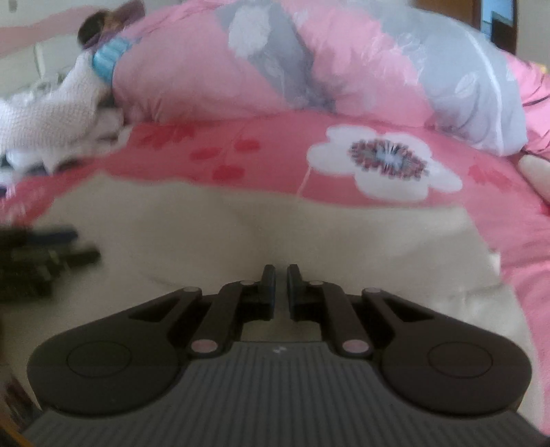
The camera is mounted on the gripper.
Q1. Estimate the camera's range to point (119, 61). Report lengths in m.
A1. 0.417 m or so.

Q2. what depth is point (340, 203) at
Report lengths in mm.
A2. About 281 mm from the camera.

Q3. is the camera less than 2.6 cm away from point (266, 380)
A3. No

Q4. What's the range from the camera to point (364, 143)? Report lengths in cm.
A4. Somewhere near 41.6 cm.

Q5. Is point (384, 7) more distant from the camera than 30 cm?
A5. Yes

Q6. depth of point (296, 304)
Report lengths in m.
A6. I'd say 0.090 m.

